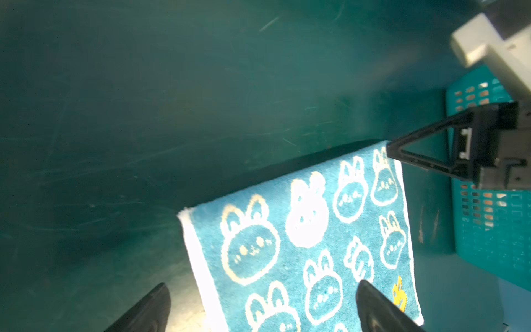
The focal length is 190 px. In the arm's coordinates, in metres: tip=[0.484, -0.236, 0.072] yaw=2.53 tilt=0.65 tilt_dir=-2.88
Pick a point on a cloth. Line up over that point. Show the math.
Cloth: at (286, 242)
Spot straight below the gripper: (231, 246)
Error right in the picture ≈ 0.050 m
Error up in the picture ≈ -0.005 m (measured in the arm's xy plane; from this camera angle, the point appears above the landing spot)
Picture right, in the arm's axes = (cos(yaw), sin(yaw)) = (cos(2.53), sin(2.53)) = (-0.819, 0.574)
Picture up, in the arm's axes = (-sin(yaw), cos(yaw)) = (-0.574, -0.819)
Move = error right · picture right + error up · picture up = 0.050 · (-0.819, 0.574) + (-0.005) · (-0.574, -0.819) = (-0.038, 0.033) m
New position = tip + move = (0.484, -0.236) + (-0.038, 0.033) = (0.446, -0.203) m
Length of the move = √((-0.038)² + 0.033²) = 0.050 m
Lined up before moving (within 0.02 m)? 0.050 ≥ 0.02, so no
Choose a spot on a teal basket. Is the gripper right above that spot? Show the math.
Teal basket: at (482, 216)
Spot straight below the gripper: (231, 246)
Error right in the picture ≈ 0.375 m
Error up in the picture ≈ -0.006 m (measured in the arm's xy plane; from this camera angle, the point appears above the landing spot)
Picture right, in the arm's axes = (cos(yaw), sin(yaw)) = (cos(2.53), sin(2.53)) = (-0.819, 0.574)
Picture up, in the arm's axes = (-sin(yaw), cos(yaw)) = (-0.574, -0.819)
Move = error right · picture right + error up · picture up = 0.375 · (-0.819, 0.574) + (-0.006) · (-0.574, -0.819) = (-0.304, 0.220) m
New position = tip + move = (0.484, -0.236) + (-0.304, 0.220) = (0.180, -0.016) m
Length of the move = √((-0.304)² + 0.220²) = 0.375 m
Lined up (within 0.02 m)? 0.375 ≥ 0.02, so no
